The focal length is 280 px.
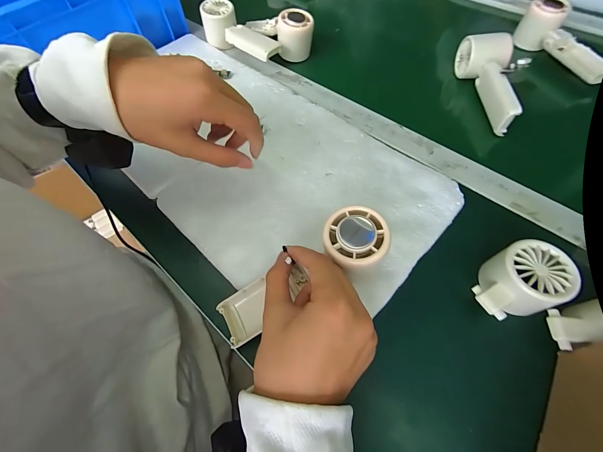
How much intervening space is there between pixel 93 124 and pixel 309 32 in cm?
35.4

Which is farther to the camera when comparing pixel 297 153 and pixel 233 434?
pixel 297 153

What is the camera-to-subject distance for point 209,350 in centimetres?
36.7

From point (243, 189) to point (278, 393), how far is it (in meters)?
0.219

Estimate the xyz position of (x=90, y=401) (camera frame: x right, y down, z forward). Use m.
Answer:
(-0.180, 0.150, 0.236)

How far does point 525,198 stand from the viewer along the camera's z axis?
12.09 inches

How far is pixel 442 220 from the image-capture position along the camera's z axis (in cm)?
28.9

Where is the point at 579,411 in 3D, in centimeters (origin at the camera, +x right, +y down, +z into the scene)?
(19.8, 13.2, 19.6)

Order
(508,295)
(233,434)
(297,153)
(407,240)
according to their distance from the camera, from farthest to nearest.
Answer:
1. (297,153)
2. (407,240)
3. (508,295)
4. (233,434)

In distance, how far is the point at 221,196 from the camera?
0.323 m

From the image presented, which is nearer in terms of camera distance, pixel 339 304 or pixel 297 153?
pixel 339 304

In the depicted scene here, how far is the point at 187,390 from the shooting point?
1.038ft

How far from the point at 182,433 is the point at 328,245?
0.846ft

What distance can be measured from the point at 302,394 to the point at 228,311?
4.53 inches

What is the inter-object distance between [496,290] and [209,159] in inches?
10.91

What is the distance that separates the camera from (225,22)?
1.479 feet

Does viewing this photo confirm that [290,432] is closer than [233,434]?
Yes

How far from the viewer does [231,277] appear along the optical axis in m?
0.281

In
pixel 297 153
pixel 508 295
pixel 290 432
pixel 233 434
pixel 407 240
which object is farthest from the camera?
pixel 297 153

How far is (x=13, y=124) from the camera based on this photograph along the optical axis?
25.2 centimetres

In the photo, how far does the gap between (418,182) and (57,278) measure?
14.00 inches

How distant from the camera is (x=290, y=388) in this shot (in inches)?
6.64

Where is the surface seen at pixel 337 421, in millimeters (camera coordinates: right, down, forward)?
(22, 120, 169)
